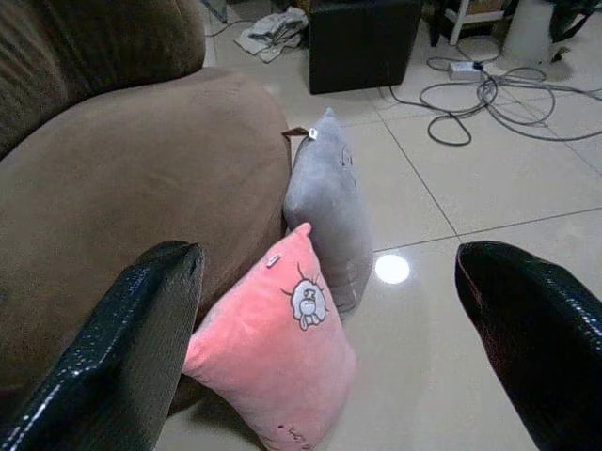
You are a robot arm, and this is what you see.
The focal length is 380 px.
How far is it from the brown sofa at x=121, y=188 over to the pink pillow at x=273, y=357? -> around 33.7 cm
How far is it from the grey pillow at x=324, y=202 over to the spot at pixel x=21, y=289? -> around 44.2 cm
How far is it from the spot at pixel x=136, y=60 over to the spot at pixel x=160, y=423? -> around 91.4 cm
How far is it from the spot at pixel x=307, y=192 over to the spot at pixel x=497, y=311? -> around 55.0 cm
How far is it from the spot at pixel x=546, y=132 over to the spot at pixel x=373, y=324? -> around 97.9 cm
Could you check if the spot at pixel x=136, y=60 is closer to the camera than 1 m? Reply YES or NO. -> YES
